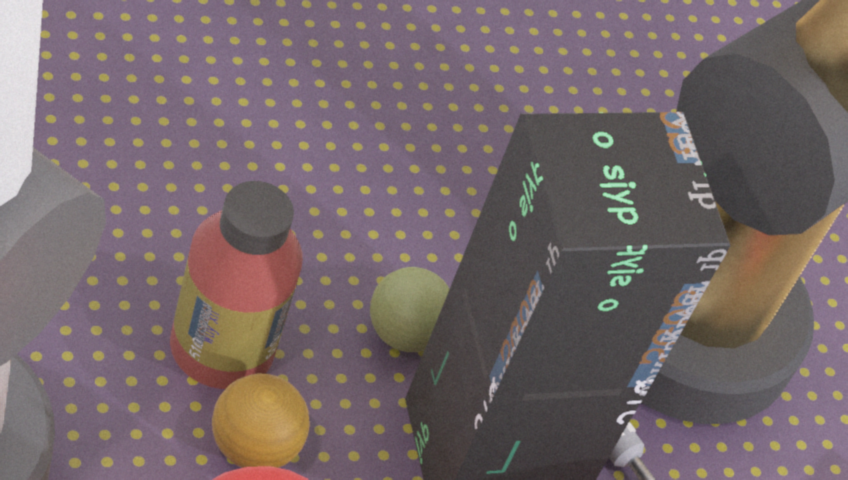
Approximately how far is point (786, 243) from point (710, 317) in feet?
0.210

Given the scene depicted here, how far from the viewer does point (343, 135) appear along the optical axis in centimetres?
103.7

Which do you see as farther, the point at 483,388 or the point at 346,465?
the point at 346,465

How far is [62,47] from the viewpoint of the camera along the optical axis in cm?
103.0

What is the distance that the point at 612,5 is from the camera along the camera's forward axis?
3.738ft

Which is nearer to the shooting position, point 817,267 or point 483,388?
point 483,388

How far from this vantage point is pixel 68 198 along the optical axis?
70.8 centimetres

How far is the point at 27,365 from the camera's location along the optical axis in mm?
875

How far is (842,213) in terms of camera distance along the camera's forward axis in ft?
3.553

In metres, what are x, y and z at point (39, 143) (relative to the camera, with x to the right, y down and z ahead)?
(-0.187, -0.047, 0.990)

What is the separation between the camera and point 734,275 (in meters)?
0.921

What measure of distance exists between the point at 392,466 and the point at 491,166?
193 millimetres

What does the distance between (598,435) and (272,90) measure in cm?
28.0

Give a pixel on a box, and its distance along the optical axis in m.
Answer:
(566,297), 0.777 m

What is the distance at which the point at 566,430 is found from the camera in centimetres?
86.4

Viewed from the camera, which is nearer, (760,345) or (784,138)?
(784,138)

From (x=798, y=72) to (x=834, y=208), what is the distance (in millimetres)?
61

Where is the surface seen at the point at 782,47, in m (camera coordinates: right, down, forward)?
(0.147, -0.079, 0.833)

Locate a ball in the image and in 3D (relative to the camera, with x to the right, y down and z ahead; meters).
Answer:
(260, 421), at (-0.070, 0.078, 0.876)
